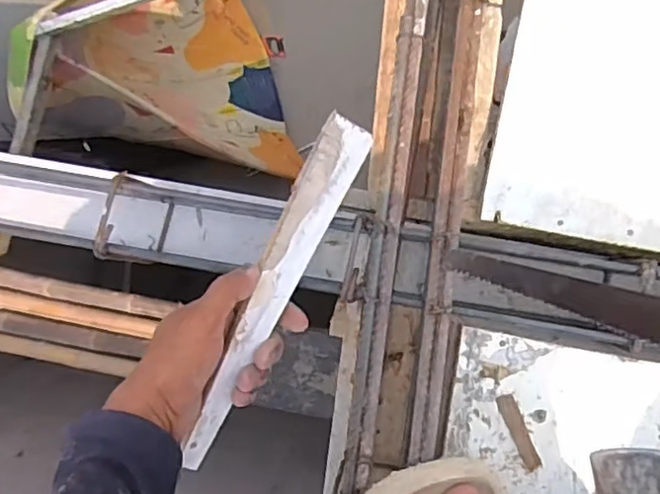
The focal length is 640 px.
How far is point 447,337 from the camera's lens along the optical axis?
0.489 m

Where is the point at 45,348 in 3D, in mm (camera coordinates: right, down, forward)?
(-940, 335, 2101)

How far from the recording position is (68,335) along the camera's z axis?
2055 mm

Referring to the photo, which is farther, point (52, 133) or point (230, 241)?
point (52, 133)

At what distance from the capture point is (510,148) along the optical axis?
19.77 inches

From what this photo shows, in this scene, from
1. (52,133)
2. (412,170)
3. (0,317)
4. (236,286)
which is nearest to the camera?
(236,286)

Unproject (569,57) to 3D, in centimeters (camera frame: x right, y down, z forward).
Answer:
(18.8, -14.9, 49.9)

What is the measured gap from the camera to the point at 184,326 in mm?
445

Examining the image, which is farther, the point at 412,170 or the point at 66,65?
the point at 66,65

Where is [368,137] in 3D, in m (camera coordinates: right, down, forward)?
(0.029, -0.084, 0.488)

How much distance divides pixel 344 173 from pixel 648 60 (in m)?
0.257

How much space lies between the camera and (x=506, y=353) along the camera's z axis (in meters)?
0.498

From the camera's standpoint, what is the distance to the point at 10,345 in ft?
7.083

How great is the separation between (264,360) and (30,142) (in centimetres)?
192.4

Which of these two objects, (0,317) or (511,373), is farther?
(0,317)

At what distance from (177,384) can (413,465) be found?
18.7cm

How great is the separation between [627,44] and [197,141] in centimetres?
244.2

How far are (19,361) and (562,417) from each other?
2145 millimetres

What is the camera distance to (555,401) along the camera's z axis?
496 millimetres

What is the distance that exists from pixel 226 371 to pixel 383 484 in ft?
0.474

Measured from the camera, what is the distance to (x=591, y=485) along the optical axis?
493 mm

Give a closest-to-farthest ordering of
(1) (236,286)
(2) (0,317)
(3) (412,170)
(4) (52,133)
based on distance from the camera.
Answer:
(1) (236,286), (3) (412,170), (2) (0,317), (4) (52,133)

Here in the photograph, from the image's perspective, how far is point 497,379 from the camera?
19.64 inches
